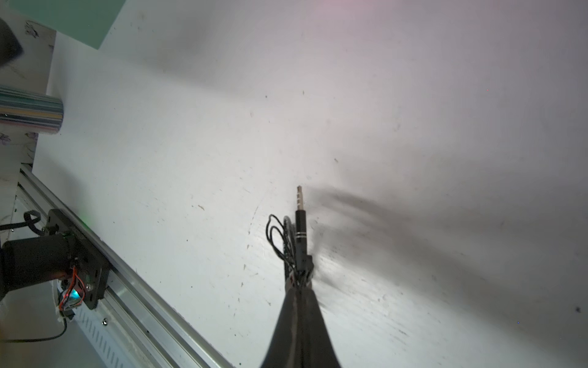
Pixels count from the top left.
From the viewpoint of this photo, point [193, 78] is 23 centimetres away.
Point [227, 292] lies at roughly 20 centimetres from the camera.
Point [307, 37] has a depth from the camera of 18 centimetres.
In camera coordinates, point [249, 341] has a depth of 19 centimetres.
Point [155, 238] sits 25 centimetres from the camera.
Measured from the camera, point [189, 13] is 24 centimetres away.
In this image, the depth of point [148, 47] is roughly 27 centimetres.
